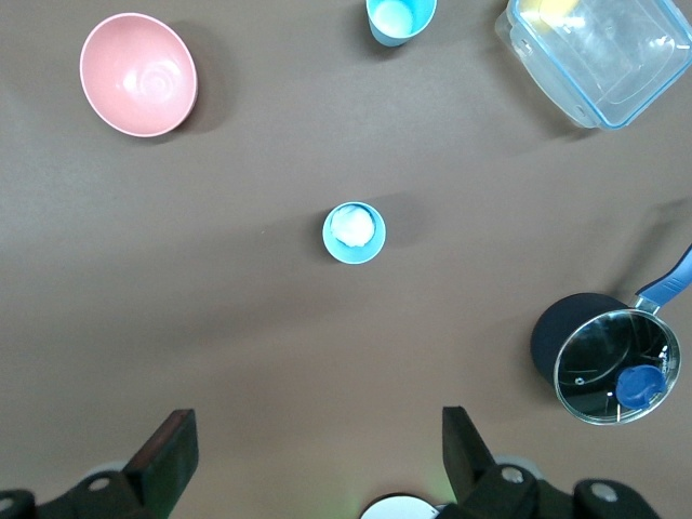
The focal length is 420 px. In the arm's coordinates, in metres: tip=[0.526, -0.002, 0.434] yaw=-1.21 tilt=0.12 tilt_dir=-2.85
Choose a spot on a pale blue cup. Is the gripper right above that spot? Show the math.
Pale blue cup: pixel (354, 231)
Where the gripper would land: (339, 233)
Gap right in the picture ~ 0.020 m
Gap up in the picture ~ 0.001 m
Picture right, in the arm's axes = (cos(yaw), sin(yaw)) = (cos(-1.21), sin(-1.21)) = (0.353, -0.936)
Picture up, in the arm's axes = (-sin(yaw), cos(yaw)) = (0.936, 0.353)
Move = gap right * picture right + gap up * picture up = 0.020 * (0.353, -0.936) + 0.001 * (0.936, 0.353) = (0.008, -0.018) m
Goal = tip + move = (0.526, -0.002) + (0.008, -0.018) = (0.534, -0.020) m
Distance to move = sqrt(0.008**2 + (-0.018)**2) = 0.01970 m
Lined up (within 0.02 m)? 0.01970 < 0.02, so yes
